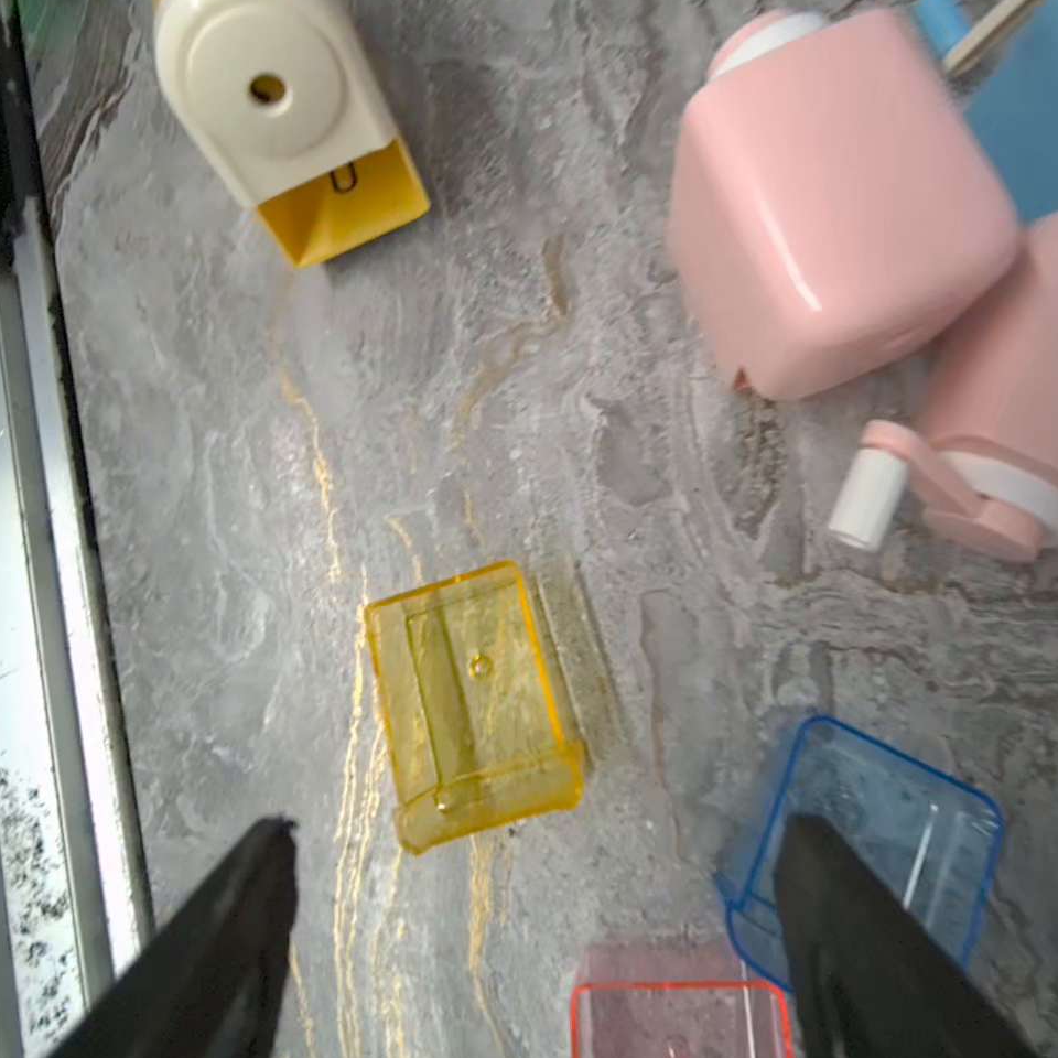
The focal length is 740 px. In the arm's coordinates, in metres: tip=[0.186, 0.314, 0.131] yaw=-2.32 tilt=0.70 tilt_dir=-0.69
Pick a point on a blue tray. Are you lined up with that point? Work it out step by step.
Blue tray: at (881, 828)
Where the gripper would land if lowered vertically: (568, 743)
Offset right in the picture ≈ 0.085 m
Offset up in the picture ≈ -0.021 m
Picture right, in the arm's axes = (cos(yaw), sin(yaw)) = (cos(-2.32), sin(-2.32)) = (-0.681, -0.732)
Picture up, in the arm's axes = (-sin(yaw), cos(yaw)) = (0.732, -0.681)
Move = offset right · picture right + offset up · picture up = 0.085 · (-0.681, -0.732) + (-0.021) · (0.732, -0.681) = (-0.073, -0.048) m
New position = tip + move = (0.186, 0.314) + (-0.073, -0.048) = (0.113, 0.266) m
Length of the move = √((-0.073)² + (-0.048)²) = 0.087 m
Lined up (within 0.02 m)? 0.087 ≥ 0.02, so no
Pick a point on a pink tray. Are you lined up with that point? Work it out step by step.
Pink tray: at (682, 1048)
Where the gripper would land if lowered vertically: (568, 743)
Offset right in the picture ≈ 0.030 m
Offset up in the picture ≈ -0.072 m
Picture right, in the arm's axes = (cos(yaw), sin(yaw)) = (cos(-2.32), sin(-2.32)) = (-0.681, -0.732)
Picture up, in the arm's axes = (-sin(yaw), cos(yaw)) = (0.732, -0.681)
Move = offset right · picture right + offset up · picture up = 0.030 · (-0.681, -0.732) + (-0.072) · (0.732, -0.681) = (-0.073, 0.027) m
New position = tip + move = (0.186, 0.314) + (-0.073, 0.027) = (0.113, 0.341) m
Length of the move = √((-0.073)² + 0.027²) = 0.078 m
Lined up (within 0.02 m)? 0.078 ≥ 0.02, so no
